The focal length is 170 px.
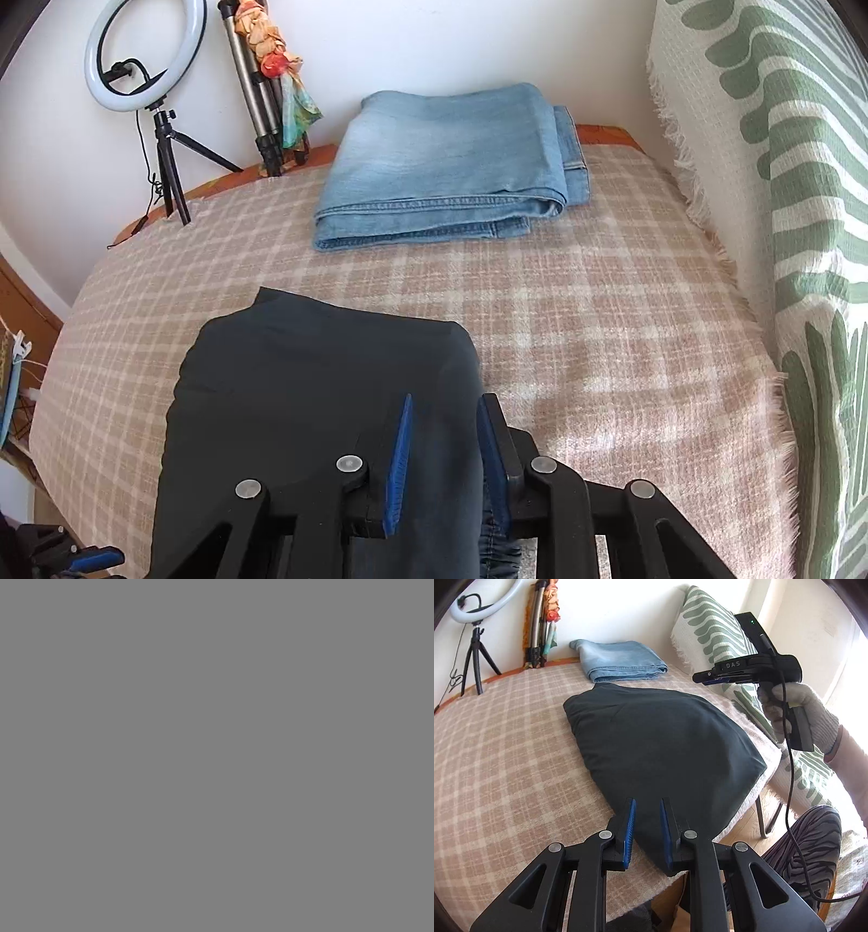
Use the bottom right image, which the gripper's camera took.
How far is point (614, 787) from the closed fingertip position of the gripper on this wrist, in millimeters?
57

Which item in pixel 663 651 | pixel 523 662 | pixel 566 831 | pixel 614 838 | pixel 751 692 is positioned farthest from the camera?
pixel 663 651

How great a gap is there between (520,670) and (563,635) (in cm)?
18.7

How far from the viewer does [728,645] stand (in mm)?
471

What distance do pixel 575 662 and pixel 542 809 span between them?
0.465m

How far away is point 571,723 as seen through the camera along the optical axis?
230 millimetres

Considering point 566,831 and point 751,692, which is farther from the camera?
point 751,692

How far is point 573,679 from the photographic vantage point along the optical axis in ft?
1.151

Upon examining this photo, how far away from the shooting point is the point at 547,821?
14.8 cm

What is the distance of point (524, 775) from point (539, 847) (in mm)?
94

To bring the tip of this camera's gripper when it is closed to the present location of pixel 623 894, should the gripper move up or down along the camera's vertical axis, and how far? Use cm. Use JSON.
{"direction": "down", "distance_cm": 9.6}

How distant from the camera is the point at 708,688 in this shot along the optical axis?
547mm

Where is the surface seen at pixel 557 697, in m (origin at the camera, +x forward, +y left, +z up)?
(0.287, 0.184, 0.125)

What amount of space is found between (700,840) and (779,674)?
201 mm

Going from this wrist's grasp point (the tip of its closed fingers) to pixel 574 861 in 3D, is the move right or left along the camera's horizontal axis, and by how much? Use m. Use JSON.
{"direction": "left", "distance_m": 0.033}

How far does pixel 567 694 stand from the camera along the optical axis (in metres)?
0.303

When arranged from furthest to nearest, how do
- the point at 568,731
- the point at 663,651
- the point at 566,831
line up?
1. the point at 663,651
2. the point at 568,731
3. the point at 566,831

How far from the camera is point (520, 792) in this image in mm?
155

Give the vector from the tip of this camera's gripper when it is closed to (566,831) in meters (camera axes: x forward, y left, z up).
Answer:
(0.017, 0.085, -0.040)

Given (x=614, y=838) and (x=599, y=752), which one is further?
(x=599, y=752)

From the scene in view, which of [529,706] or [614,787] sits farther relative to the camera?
[529,706]

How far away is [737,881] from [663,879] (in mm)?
124

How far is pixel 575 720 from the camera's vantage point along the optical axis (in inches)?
8.78

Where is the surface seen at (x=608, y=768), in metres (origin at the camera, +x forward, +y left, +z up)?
(0.188, 0.046, -0.010)

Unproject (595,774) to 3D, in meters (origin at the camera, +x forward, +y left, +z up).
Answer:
(0.188, 0.062, -0.017)

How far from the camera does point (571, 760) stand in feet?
0.676

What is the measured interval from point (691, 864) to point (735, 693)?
23.19 inches
